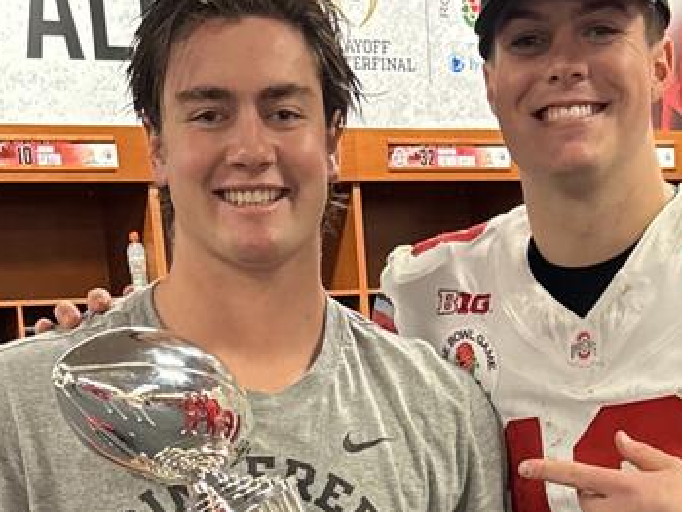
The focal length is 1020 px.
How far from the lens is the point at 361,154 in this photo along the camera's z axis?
4.89 m

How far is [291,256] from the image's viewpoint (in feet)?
3.79

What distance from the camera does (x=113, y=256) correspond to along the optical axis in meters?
4.98

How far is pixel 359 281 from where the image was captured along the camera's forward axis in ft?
15.7

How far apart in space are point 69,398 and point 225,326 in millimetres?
297

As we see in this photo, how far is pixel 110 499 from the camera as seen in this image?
1.05 metres

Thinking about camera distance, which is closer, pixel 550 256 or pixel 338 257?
pixel 550 256

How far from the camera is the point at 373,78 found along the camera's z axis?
545cm

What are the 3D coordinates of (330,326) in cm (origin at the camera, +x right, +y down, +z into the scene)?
(-1, 8, 121)

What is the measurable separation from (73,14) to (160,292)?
405cm

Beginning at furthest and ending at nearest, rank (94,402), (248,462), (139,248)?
(139,248), (248,462), (94,402)

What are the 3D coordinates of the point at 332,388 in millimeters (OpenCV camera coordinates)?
(-10, 148, 1142)

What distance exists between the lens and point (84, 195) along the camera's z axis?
4.99 m

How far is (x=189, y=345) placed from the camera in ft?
3.14

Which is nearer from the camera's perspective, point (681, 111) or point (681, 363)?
point (681, 363)

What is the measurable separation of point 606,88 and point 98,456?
0.75m

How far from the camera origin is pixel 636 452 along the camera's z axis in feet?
3.19

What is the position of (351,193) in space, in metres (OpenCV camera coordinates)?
(0.05, -0.29, 4.91)

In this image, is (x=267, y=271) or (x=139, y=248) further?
(x=139, y=248)

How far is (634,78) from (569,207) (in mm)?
182

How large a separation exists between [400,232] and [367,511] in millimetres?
4414

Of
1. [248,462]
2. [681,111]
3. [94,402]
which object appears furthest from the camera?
[681,111]

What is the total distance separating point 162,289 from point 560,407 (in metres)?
0.51
